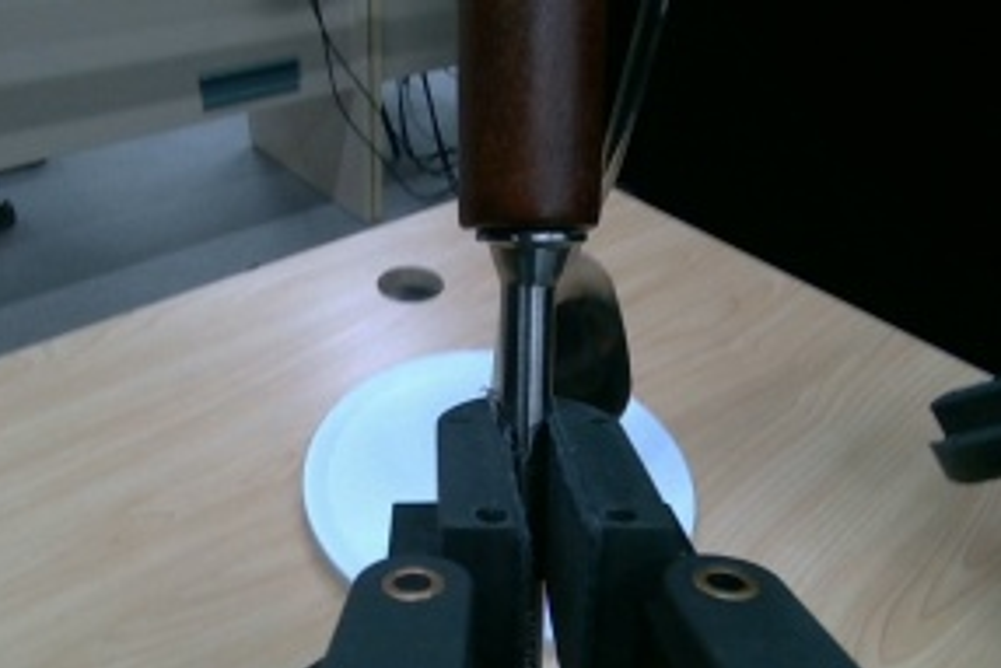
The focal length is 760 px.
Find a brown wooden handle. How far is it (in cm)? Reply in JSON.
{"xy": [530, 57], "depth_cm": 8.9}
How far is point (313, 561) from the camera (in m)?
0.377
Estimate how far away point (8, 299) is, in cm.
152.0
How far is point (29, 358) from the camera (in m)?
0.480
